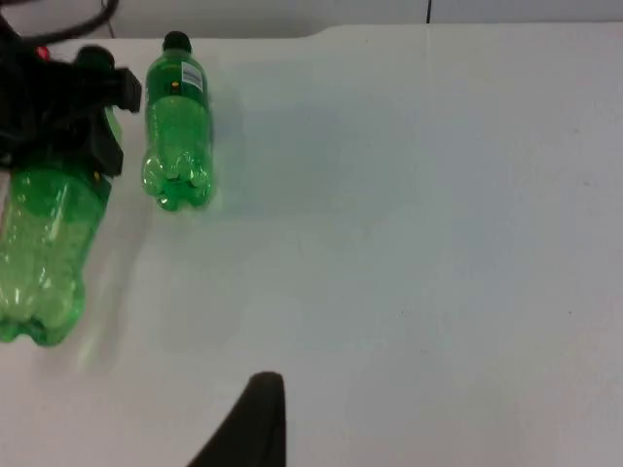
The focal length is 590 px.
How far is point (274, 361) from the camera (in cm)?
44.4
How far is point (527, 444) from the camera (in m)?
0.398
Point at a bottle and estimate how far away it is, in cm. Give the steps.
Location: (178, 158)
Edge pixels: (146, 121), (210, 121)
Size in pixels = 210 − 146 = 64 px
True size ≈ 6.0 cm
Distance = focal length × true size ÷ size in pixels = 590 × 6.0 ÷ 64 = 55.3 cm
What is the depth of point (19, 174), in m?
0.390
